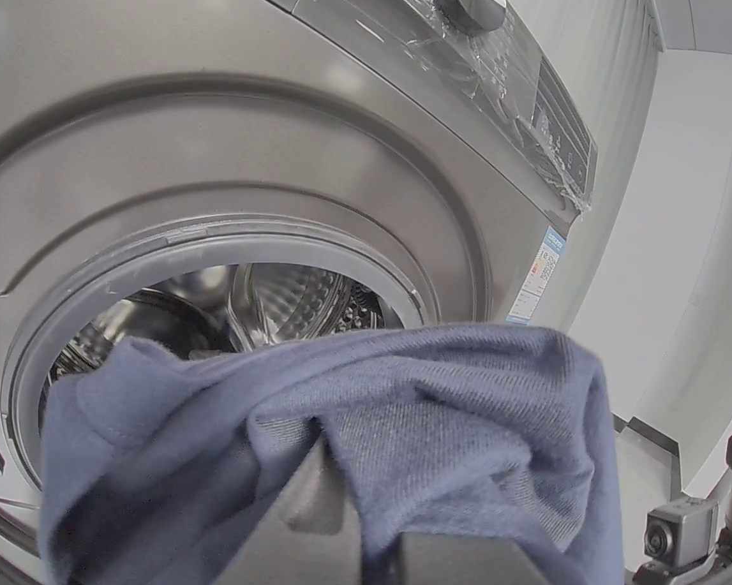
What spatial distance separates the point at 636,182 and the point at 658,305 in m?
0.838

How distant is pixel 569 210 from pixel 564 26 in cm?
124.2

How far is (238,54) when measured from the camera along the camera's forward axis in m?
0.114

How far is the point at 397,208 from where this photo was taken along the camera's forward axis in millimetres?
207

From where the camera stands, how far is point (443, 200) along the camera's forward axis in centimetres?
22.0

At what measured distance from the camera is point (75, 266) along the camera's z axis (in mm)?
126

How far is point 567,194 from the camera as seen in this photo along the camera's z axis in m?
0.300

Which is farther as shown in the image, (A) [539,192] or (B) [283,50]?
(A) [539,192]

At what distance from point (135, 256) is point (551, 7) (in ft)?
4.820

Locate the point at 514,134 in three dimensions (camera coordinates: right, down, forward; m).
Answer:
(0.113, -0.116, 0.219)

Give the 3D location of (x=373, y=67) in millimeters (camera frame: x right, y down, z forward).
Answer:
(4, -114, 145)

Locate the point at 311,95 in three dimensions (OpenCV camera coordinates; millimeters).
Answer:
(-27, -94, 140)

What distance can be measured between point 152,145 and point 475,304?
0.275 meters

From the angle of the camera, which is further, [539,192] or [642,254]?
[642,254]

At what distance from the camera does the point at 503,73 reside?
185 mm

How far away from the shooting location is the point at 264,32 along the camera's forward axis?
113 millimetres

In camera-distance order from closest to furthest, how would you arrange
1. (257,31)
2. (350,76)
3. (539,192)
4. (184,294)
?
(257,31)
(350,76)
(539,192)
(184,294)

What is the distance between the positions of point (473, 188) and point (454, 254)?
55 millimetres

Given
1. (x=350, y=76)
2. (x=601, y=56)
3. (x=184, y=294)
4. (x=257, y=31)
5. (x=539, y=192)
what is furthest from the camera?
(x=601, y=56)

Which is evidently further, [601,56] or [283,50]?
[601,56]

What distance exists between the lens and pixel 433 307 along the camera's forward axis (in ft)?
0.901

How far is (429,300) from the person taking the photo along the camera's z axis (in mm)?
268

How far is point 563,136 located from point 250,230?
286mm
